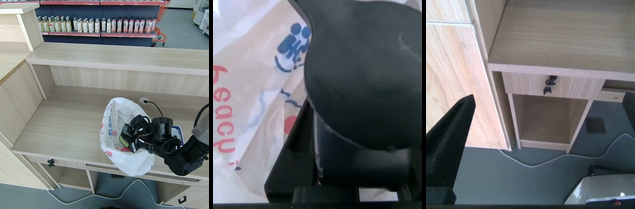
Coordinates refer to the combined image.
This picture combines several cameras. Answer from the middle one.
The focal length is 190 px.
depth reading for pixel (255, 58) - 14.0 centimetres.
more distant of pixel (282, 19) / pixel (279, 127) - Pixel (279, 127).
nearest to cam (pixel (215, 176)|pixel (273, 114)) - Pixel (215, 176).
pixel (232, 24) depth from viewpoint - 11.7 centimetres.
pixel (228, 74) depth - 13.7 centimetres.
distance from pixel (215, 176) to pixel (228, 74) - 6.7 centimetres.
